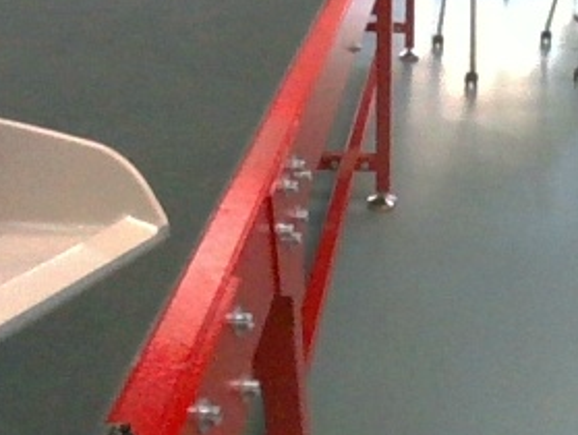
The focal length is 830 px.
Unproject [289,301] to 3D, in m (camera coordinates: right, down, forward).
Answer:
(0.001, 0.076, 0.744)

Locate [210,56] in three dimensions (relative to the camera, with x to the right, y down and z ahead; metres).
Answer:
(-0.086, -0.181, 0.973)

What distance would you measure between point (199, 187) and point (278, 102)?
0.492ft

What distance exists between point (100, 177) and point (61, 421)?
18.2 cm

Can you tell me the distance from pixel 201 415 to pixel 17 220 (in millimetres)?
158

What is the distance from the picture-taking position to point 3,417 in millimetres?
450

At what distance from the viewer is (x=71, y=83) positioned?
914 millimetres

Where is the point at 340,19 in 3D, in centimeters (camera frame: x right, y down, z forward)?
(6.6, -24.5, 104.6)

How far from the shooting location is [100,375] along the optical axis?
0.486 meters

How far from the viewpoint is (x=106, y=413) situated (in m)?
0.456

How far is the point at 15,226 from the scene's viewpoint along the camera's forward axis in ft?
1.112

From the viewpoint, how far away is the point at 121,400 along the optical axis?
16.69 inches

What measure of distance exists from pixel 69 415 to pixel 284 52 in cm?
61.4

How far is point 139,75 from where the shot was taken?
927 mm

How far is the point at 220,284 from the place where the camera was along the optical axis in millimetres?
532

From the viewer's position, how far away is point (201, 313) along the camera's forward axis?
49.7 cm
